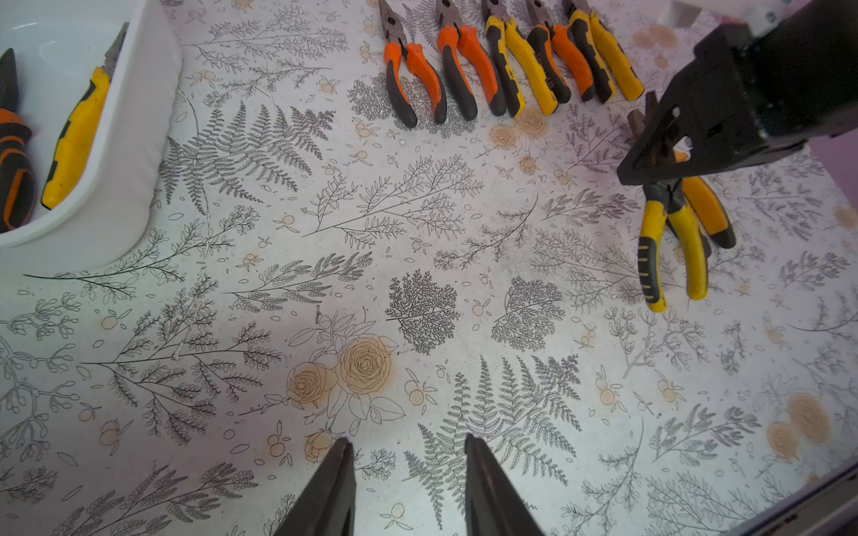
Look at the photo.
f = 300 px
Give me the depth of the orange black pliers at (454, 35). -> About 11.9 inches.
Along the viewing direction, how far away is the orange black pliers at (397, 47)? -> About 11.1 inches.
